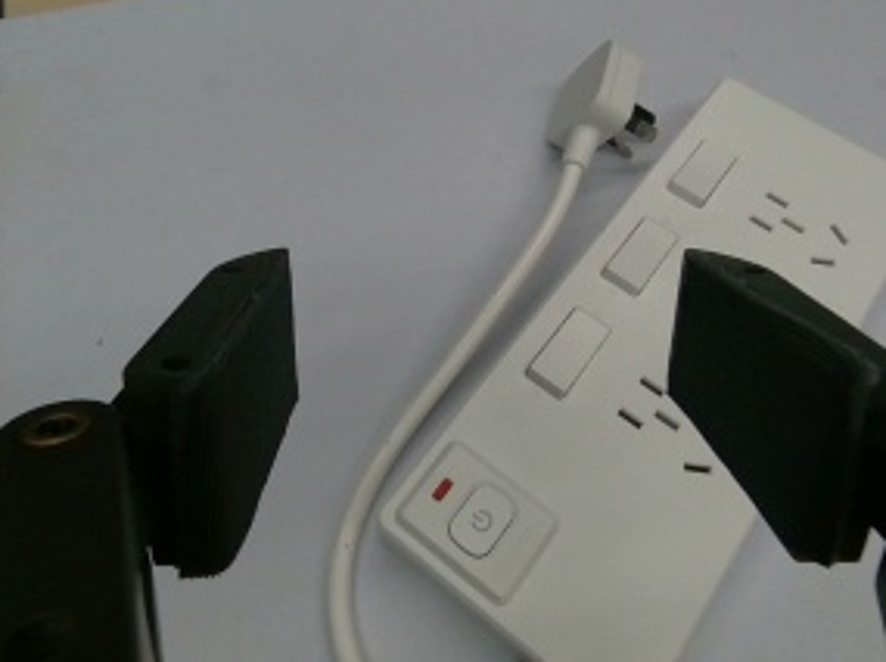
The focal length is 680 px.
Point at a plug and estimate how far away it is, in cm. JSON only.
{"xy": [598, 113], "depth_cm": 24.6}
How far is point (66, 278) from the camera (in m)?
0.247
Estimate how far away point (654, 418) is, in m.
0.202
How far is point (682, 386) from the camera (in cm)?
10.7
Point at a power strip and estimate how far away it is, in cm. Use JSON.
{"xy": [570, 511], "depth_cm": 19.0}
